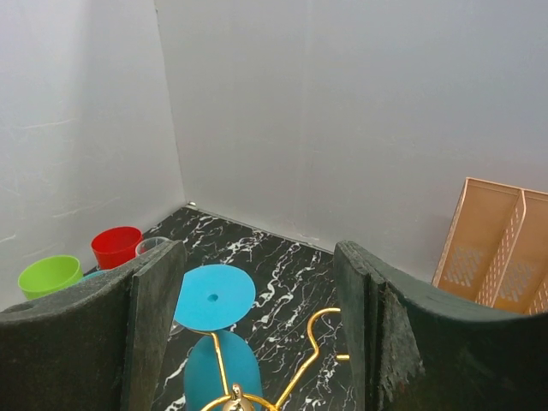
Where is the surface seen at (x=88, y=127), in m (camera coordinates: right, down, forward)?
(-0.397, -0.174, 0.712)

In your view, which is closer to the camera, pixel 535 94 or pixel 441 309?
pixel 441 309

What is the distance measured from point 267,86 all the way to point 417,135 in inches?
13.17

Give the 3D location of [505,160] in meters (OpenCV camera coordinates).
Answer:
(0.409, -0.085, 0.590)

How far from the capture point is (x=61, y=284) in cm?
50.8

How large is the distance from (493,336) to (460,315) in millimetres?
15

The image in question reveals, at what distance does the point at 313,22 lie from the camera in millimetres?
644

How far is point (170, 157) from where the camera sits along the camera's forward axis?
37.30 inches

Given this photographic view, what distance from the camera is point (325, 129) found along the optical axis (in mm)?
728

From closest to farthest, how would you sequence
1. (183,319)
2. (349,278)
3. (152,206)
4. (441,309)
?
(441,309)
(349,278)
(183,319)
(152,206)

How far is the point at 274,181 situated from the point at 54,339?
2.610ft

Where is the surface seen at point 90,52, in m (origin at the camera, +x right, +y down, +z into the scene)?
(-0.372, -0.315, 0.672)

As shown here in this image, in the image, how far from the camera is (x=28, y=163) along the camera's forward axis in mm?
628

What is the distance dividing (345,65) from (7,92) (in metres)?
0.606

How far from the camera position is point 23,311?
0.069 metres

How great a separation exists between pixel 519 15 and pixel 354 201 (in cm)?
42.4

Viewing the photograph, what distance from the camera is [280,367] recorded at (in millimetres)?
558

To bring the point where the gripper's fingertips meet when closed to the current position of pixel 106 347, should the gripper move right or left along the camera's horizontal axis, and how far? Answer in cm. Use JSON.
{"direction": "left", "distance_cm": 3.3}

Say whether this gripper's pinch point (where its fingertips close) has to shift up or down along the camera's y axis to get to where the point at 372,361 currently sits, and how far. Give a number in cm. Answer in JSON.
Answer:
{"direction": "down", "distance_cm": 3.0}

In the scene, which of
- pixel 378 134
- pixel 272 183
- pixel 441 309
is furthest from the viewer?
pixel 272 183

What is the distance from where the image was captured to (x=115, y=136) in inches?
30.49

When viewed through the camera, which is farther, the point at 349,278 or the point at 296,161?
the point at 296,161

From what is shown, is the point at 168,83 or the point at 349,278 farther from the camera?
the point at 168,83

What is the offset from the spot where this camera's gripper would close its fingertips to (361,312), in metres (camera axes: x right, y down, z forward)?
(0.037, 0.018, -0.037)

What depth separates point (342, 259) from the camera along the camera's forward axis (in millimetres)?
139

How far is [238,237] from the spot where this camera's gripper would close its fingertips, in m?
0.729

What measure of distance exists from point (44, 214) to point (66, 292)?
0.724m
